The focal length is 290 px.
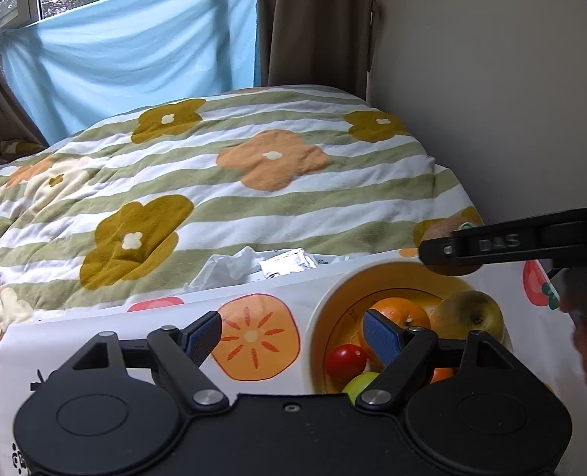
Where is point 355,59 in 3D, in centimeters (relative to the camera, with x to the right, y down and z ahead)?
(29.3, -84.6, 112.8)

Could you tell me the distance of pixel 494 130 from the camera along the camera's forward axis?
656 millimetres

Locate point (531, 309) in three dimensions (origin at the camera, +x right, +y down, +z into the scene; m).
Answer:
(0.293, 0.083, 0.249)

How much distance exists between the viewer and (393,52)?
0.959 metres

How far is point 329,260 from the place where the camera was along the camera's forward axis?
497 millimetres

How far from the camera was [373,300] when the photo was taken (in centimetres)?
25.8

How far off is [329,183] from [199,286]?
1.376 feet

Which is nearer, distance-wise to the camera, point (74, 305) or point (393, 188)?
point (74, 305)

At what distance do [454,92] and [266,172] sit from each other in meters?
0.699

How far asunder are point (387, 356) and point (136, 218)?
2.036 feet

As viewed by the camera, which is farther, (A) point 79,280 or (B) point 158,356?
(A) point 79,280

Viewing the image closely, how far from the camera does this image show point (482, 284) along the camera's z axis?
0.280 meters

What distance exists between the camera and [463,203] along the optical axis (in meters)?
0.597

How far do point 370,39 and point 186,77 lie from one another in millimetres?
885

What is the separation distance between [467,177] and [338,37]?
0.850m

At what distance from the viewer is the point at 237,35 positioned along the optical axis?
108.4 centimetres

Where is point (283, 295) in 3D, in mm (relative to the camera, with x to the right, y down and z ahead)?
(-10, 55, 269)

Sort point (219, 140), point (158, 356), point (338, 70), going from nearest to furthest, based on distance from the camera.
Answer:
point (158, 356) < point (219, 140) < point (338, 70)

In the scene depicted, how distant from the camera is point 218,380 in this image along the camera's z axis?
0.210 m

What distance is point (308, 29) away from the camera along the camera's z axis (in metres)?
1.006

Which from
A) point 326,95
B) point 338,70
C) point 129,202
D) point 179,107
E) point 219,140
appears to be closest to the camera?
point 129,202

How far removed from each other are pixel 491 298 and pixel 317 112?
0.868 meters

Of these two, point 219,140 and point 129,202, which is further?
point 219,140
